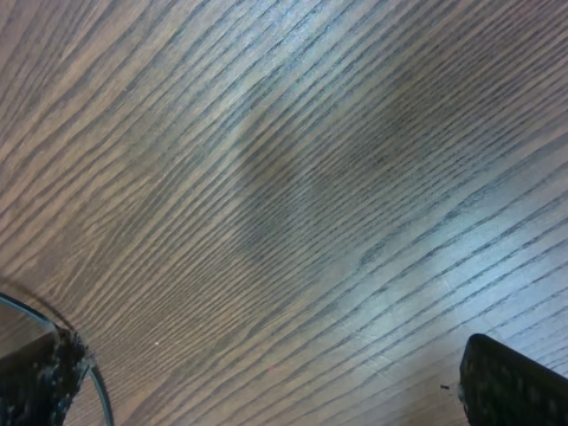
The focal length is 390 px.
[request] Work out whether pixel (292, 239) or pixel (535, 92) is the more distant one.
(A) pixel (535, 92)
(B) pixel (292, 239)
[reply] (B) pixel (292, 239)
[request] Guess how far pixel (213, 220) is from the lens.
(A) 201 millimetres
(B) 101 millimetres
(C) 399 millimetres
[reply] (A) 201 millimetres
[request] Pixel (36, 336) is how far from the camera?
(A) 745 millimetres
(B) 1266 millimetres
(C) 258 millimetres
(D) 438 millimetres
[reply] (C) 258 millimetres
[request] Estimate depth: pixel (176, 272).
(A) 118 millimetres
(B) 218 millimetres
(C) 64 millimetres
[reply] (B) 218 millimetres
